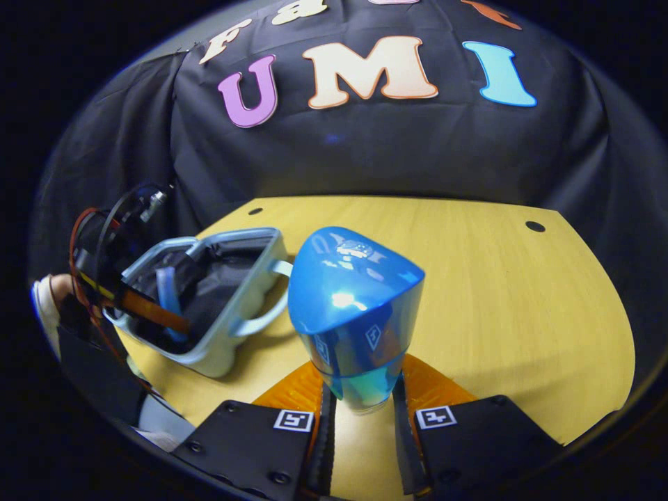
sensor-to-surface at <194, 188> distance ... 89.7 cm
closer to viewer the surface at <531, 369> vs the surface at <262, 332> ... the surface at <531, 369>
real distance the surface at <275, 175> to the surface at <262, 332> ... 63.2 cm
